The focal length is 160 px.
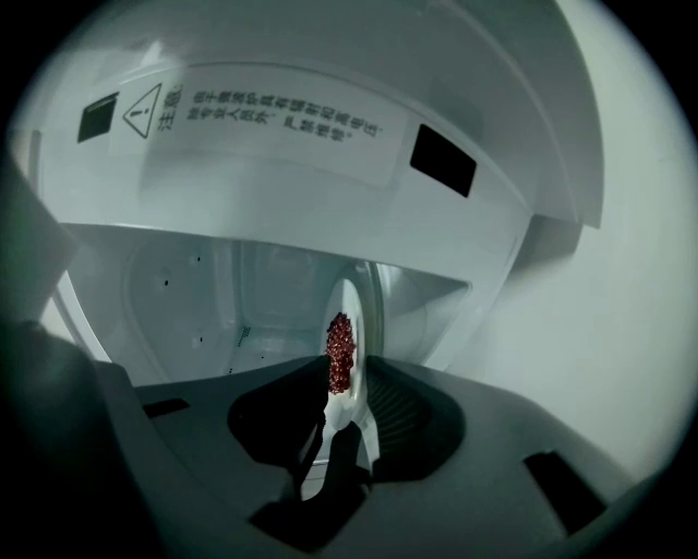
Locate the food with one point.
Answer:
(340,355)

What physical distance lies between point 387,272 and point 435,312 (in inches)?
2.09

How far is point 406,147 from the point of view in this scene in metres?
0.032

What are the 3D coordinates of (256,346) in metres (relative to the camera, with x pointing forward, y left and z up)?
(0.310, 0.195, -0.145)

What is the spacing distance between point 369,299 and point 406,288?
0.033m

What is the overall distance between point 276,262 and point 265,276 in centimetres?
3.8

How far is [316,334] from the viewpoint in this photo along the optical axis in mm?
368

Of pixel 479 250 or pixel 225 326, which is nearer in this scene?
pixel 479 250

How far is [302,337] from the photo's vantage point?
14.13 inches

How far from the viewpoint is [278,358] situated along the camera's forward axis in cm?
31.1

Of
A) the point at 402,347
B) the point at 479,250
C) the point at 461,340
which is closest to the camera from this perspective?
the point at 479,250

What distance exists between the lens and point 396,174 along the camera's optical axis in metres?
0.034

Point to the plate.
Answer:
[352,300]

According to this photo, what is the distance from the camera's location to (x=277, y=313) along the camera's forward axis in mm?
339

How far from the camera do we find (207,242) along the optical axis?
17.8 centimetres

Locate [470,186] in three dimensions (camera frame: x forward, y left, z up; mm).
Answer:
(40, -37, 28)

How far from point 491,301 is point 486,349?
38mm

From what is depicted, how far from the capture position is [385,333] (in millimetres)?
121
